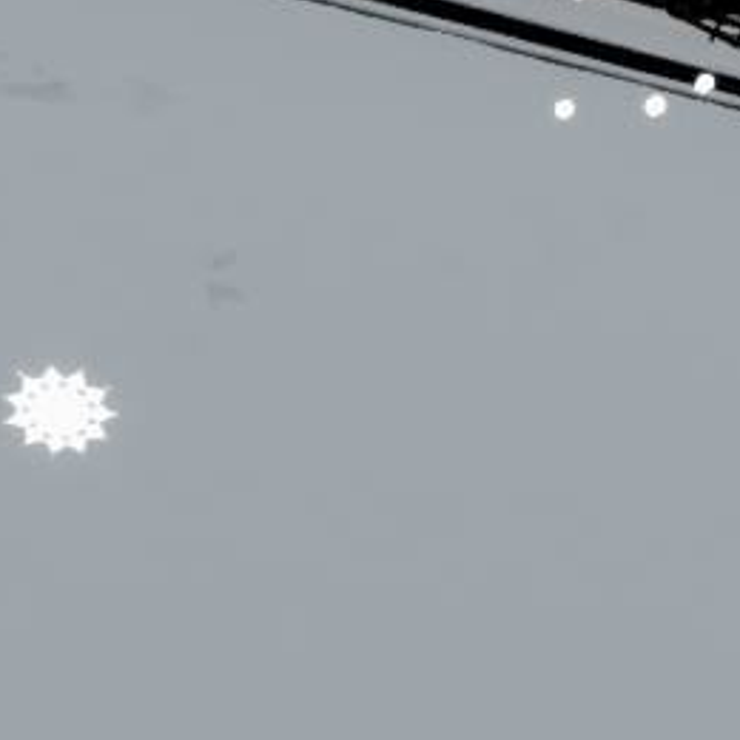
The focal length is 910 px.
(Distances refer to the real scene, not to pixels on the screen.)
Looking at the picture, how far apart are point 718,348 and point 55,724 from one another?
3.71 metres

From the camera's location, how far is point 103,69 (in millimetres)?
5335

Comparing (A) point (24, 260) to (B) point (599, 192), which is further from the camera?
(B) point (599, 192)

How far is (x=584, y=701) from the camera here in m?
2.15

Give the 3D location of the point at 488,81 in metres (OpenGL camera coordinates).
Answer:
(0.96, 2.44, -8.56)

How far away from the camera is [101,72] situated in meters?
5.29

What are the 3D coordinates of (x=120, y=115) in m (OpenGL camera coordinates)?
(-1.30, 1.27, -4.75)

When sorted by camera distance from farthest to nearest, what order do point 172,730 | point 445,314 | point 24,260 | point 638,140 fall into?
point 638,140, point 445,314, point 24,260, point 172,730

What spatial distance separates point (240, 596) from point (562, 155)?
549cm

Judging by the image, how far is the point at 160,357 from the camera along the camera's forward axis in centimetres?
287

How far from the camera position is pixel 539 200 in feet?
18.9

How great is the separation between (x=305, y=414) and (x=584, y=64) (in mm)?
8814

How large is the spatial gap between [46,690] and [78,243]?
6.76ft

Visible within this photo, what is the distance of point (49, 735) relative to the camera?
1.57 meters

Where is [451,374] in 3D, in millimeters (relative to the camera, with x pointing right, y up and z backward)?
(278, -38, -3417)

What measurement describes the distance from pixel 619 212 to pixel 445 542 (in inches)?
160

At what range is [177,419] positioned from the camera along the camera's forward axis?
8.56ft

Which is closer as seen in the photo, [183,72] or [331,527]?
[331,527]

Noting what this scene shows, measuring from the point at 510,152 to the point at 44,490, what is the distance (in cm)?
505

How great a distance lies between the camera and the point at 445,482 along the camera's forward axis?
2778 millimetres

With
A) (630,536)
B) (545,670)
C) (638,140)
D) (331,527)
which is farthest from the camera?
(638,140)

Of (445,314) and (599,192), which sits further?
(599,192)

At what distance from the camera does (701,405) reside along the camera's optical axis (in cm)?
388
